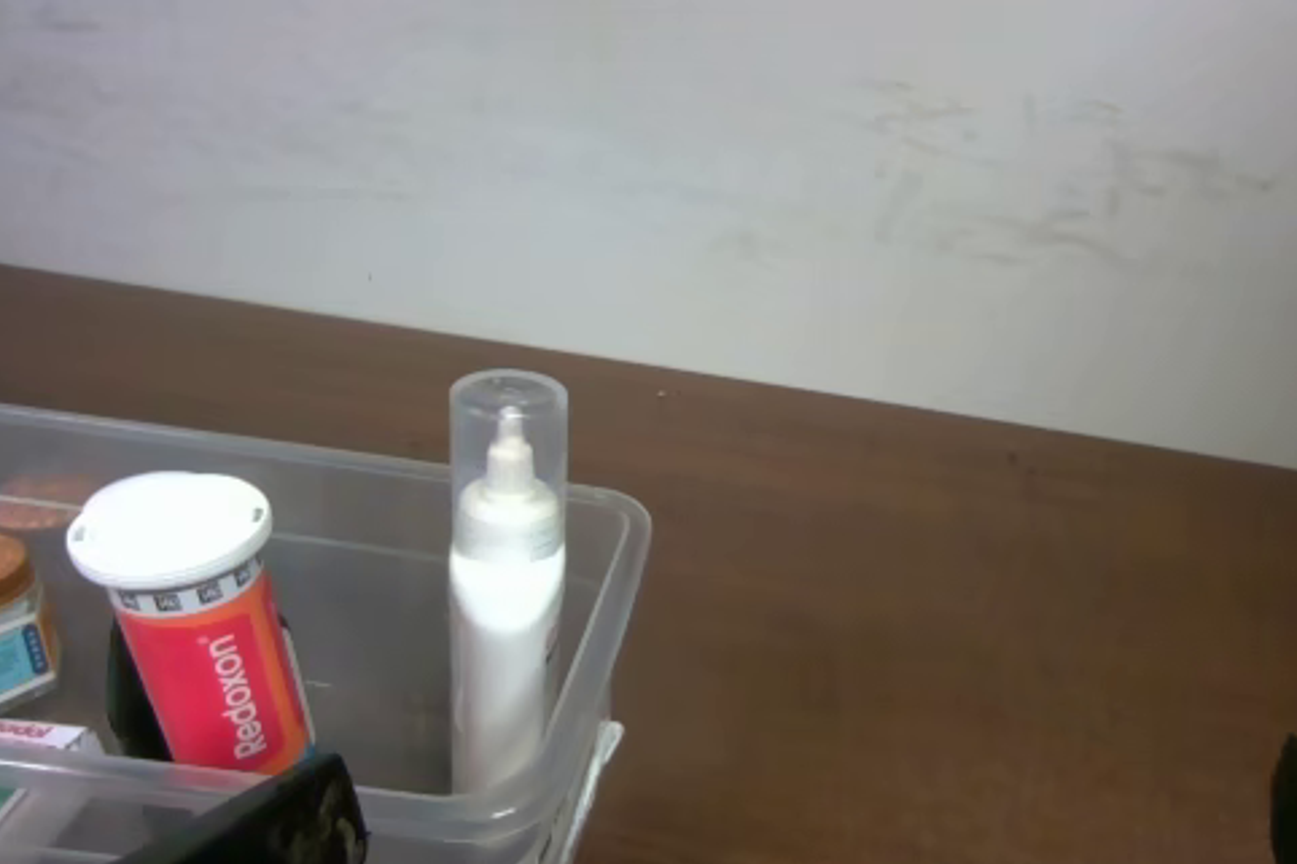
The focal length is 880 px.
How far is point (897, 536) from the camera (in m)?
0.479
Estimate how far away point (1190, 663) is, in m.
0.412
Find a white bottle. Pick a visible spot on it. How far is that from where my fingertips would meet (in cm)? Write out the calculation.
Where the fingertips would meet: at (778, 802), depth ≈ 9.5 cm
White bottle: at (509, 555), depth ≈ 23.4 cm
Ahead = object depth − fingertip depth = 23.4 − 9.5 = 13.9 cm
Right of the fingertips ≈ -7.2 cm
Down from the fingertips ≈ -1.5 cm
Straight-line distance = √(ahead² + right² + down²) = √(13.9² + (-7.2)² + (-1.5)²) = 15.7 cm
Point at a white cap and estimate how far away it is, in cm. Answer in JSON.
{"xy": [176, 526], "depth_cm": 18.0}
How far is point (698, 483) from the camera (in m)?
0.502
